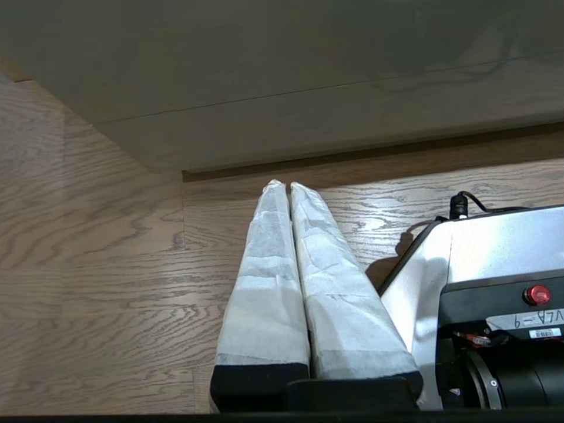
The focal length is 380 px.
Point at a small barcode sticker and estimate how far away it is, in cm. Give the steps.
Position in the image: (543, 332)
Edges: (529, 334), (560, 331)
Apparent span = sqrt((560 - 529)^2 + (334 - 331)^2) = 31 px
Actual span ≈ 4.3 cm
Depth = focal length * actual span / apparent span = 380 * 4.3 / 31 = 52.7 cm
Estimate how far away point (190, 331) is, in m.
0.86
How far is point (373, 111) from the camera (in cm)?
62.5
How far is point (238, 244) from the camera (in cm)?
85.3
